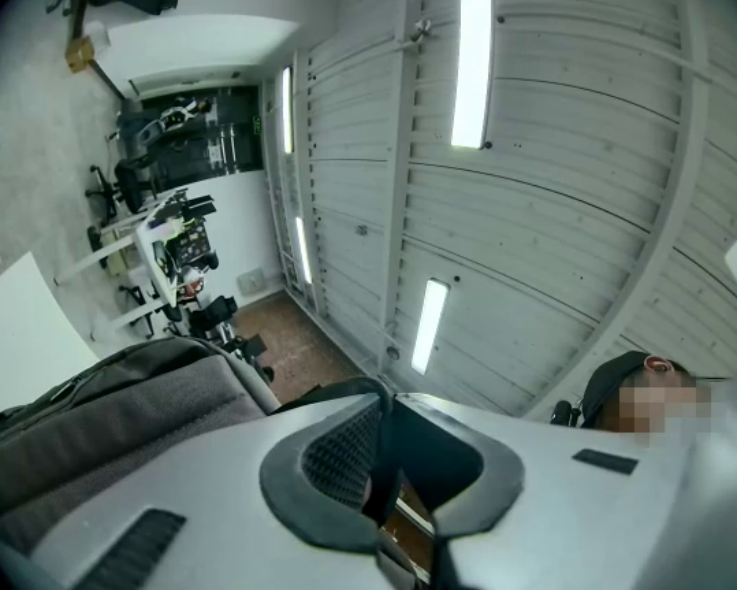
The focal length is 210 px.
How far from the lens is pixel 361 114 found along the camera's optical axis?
1.964 m

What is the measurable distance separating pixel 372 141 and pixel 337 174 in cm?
85.1

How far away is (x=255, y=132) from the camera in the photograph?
11.560ft

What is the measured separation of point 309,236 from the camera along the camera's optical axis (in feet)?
12.395

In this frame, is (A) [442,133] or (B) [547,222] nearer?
(B) [547,222]

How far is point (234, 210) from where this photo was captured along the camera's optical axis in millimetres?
3921

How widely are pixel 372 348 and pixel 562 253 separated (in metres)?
3.342

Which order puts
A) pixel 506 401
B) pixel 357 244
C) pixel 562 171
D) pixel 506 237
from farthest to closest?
pixel 357 244 > pixel 506 401 > pixel 506 237 > pixel 562 171

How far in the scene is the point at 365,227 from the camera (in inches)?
106.45

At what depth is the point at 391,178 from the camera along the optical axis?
1817 millimetres

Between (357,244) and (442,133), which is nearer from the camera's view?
(442,133)

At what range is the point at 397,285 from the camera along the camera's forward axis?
2.631 metres

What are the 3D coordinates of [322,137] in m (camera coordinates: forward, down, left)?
(2.650, -2.341, 0.730)

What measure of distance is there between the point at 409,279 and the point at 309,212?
2315 mm

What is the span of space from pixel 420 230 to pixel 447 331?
1209mm

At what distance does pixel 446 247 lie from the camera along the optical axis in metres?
1.904

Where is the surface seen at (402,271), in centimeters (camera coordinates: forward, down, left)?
(251.3, -28.7, -41.9)
